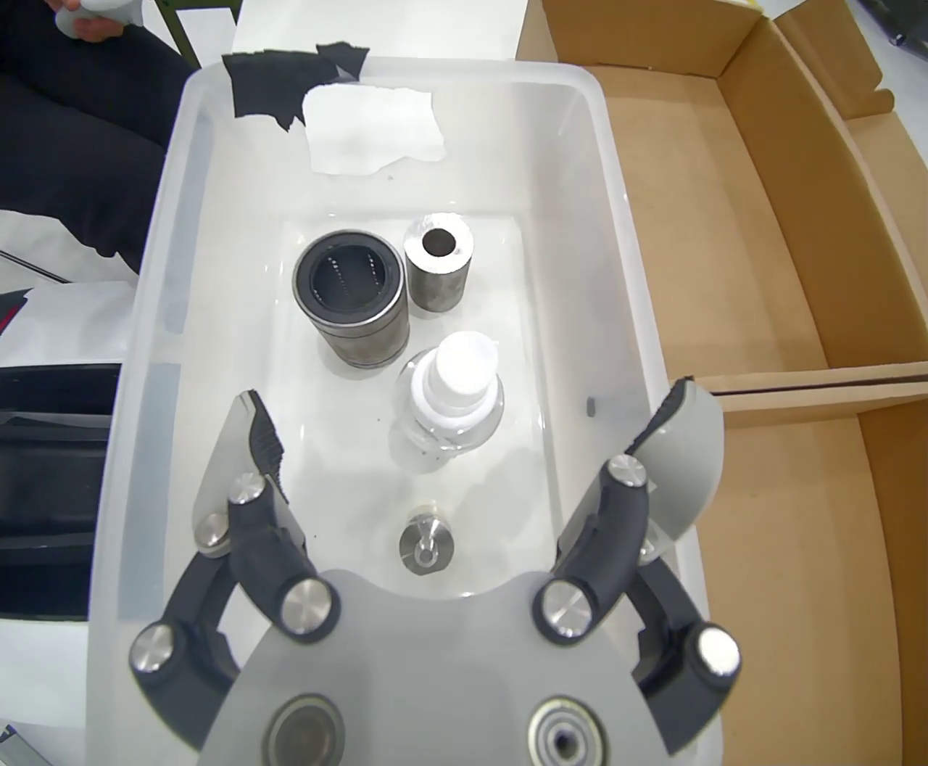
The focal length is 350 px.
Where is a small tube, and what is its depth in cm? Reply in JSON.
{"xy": [438, 275], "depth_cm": 18.5}
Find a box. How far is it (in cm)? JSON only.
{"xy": [724, 217], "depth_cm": 26.5}
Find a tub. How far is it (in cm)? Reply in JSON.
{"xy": [630, 246], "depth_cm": 14.1}
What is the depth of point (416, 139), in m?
0.192
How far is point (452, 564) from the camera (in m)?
0.193
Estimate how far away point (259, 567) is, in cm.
6.6
